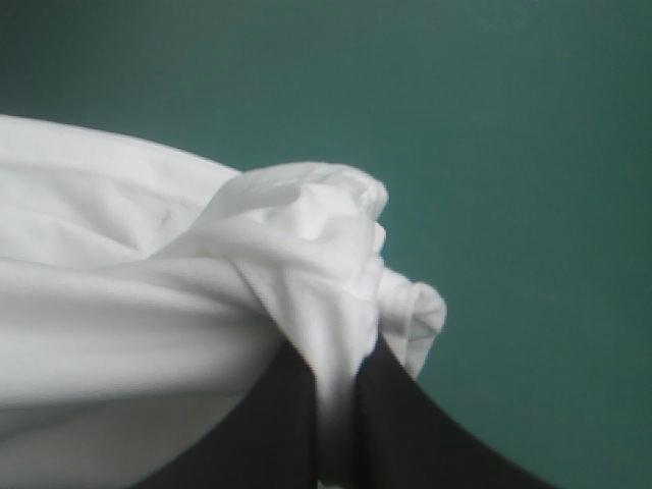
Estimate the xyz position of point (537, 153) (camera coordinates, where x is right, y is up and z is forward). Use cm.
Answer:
(14.5, 4.6, 34.6)

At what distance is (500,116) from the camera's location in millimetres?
346

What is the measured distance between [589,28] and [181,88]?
1.035 ft

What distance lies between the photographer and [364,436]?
7.8 centimetres

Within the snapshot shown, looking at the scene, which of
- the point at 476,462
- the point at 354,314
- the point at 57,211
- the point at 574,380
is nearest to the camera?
the point at 476,462

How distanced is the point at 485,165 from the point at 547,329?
0.358 feet

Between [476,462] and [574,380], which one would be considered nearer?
[476,462]

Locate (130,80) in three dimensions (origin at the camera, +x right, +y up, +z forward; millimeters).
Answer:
(-106, 77, 277)

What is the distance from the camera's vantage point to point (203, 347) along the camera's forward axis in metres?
0.131

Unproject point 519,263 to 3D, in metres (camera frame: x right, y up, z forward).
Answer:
(0.122, -0.027, 0.317)

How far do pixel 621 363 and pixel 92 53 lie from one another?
0.363 metres

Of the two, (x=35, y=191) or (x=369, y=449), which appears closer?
(x=369, y=449)

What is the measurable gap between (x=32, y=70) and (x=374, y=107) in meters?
0.190

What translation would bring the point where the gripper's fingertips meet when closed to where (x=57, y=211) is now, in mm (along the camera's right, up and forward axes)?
(-118, 36, 99)

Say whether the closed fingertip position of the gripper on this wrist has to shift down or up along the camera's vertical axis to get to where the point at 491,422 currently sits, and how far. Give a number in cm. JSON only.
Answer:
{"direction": "down", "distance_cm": 8.0}

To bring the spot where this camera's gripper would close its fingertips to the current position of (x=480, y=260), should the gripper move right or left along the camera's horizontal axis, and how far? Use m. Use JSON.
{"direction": "right", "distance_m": 0.094}

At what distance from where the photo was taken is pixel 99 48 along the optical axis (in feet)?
0.908

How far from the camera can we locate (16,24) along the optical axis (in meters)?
0.266

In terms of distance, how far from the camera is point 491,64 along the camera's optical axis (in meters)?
0.356

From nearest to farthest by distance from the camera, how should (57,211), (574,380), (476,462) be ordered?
(476,462)
(57,211)
(574,380)

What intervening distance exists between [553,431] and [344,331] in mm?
251

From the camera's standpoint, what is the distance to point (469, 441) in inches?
2.79

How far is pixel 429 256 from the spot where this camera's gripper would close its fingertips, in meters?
0.188

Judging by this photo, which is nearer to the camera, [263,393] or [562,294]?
[263,393]

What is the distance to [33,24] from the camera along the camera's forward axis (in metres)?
0.269

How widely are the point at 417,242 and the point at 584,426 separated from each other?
0.145 m

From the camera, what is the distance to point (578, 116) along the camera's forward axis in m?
0.366
